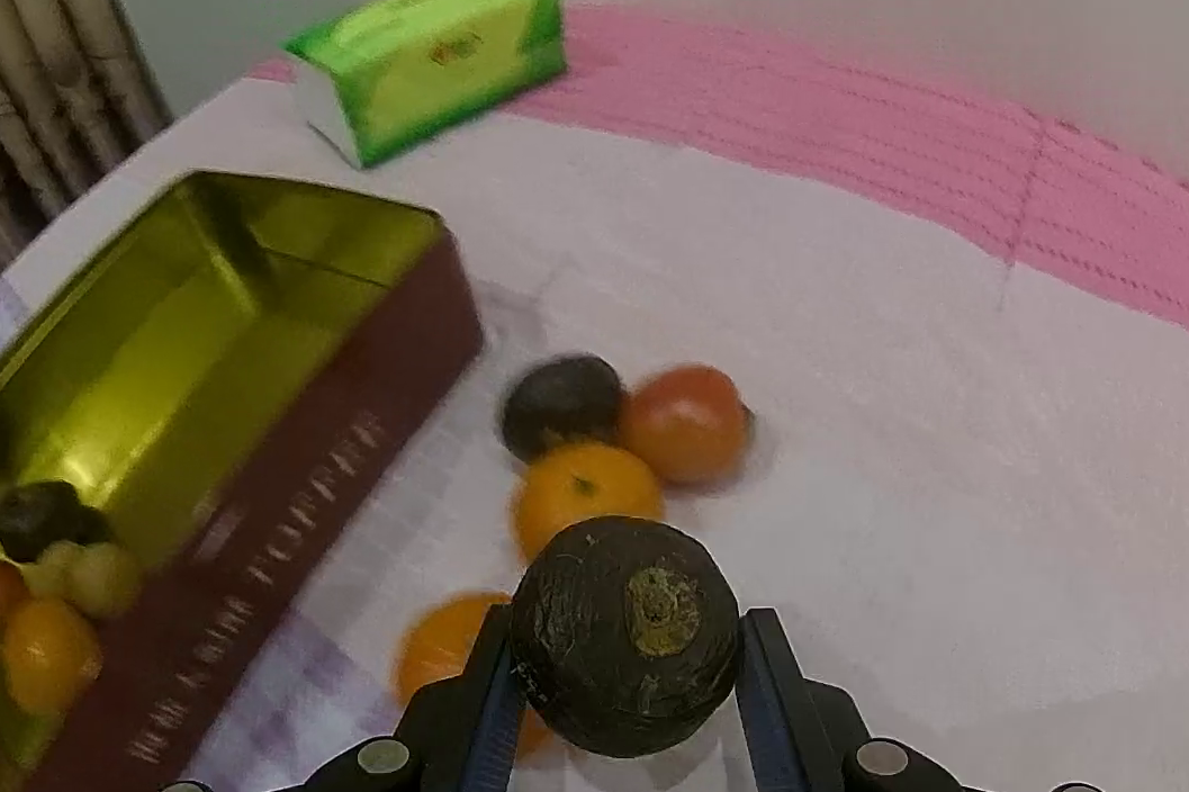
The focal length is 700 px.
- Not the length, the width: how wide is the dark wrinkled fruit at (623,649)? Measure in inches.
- 1.4 in
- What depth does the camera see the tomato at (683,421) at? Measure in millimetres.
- 177 mm
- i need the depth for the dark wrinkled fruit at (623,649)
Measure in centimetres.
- 9.9 cm
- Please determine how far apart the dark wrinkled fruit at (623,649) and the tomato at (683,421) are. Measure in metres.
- 0.087 m
